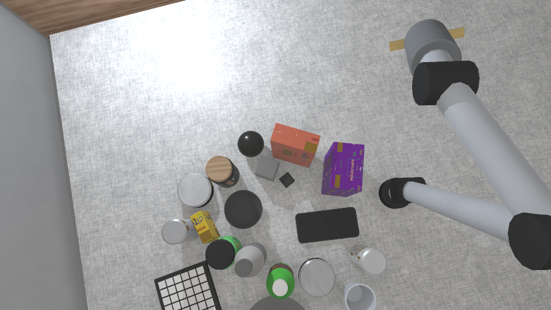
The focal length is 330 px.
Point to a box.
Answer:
[343, 170]

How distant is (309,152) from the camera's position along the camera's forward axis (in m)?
0.660

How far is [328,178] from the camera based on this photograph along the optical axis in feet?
2.327

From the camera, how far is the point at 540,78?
86.5 cm

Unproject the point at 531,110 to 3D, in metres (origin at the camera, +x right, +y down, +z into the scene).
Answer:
(0.664, -0.116, 0.849)

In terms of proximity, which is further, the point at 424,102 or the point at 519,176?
the point at 424,102

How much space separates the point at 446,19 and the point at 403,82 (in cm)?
23.0

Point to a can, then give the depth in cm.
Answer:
(368,259), 65.8 cm

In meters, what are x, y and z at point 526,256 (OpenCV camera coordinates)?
(0.253, 0.103, 0.330)

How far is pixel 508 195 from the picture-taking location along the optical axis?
346 millimetres

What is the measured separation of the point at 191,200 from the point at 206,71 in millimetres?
357

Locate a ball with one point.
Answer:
(250, 144)

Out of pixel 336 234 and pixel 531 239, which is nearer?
pixel 531 239

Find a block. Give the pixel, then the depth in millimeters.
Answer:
(286, 179), 802 millimeters

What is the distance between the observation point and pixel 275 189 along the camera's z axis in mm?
825

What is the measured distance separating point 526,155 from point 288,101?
2.026ft

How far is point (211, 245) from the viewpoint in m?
0.687

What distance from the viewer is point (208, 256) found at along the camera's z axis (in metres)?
0.683

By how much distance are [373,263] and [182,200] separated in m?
0.457

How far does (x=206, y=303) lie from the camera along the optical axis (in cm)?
76.3

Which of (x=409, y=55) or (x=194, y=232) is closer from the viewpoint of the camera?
(x=409, y=55)
